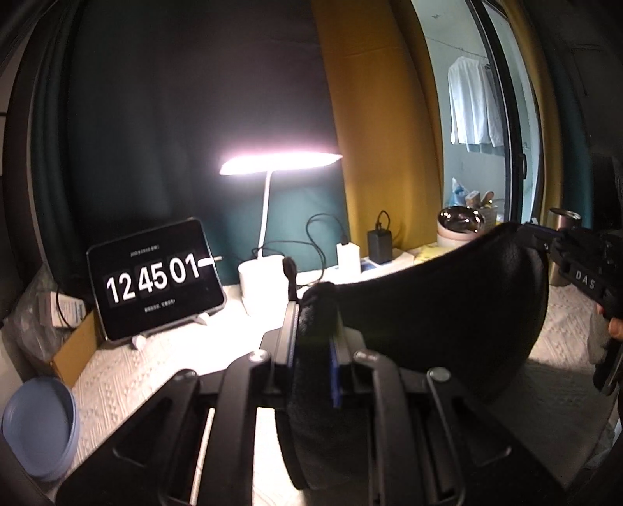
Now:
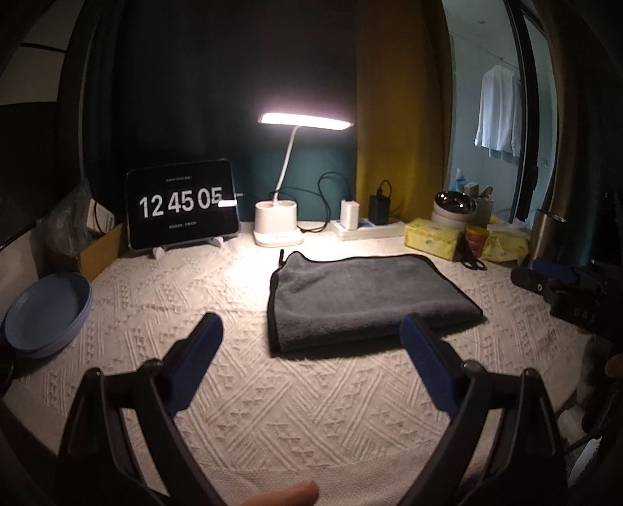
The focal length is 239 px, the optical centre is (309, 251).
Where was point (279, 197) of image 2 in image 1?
[264, 254]
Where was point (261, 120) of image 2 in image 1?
[228, 170]
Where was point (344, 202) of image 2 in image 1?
[340, 247]
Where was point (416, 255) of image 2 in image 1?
hidden
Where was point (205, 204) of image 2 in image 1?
[179, 277]
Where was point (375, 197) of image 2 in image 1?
[373, 233]
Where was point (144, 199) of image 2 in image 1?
[111, 280]
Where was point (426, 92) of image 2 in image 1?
[411, 101]
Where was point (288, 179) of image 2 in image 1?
[271, 232]
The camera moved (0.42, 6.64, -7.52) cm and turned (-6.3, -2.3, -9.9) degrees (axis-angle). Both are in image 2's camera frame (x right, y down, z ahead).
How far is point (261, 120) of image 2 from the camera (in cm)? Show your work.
Same point in image 1: (228, 170)
Lens distortion: too large to triangulate
Depth ≈ 31.7 cm
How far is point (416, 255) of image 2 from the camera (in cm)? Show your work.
Same point in image 1: hidden, so can't triangulate
Depth ≈ 44.0 cm
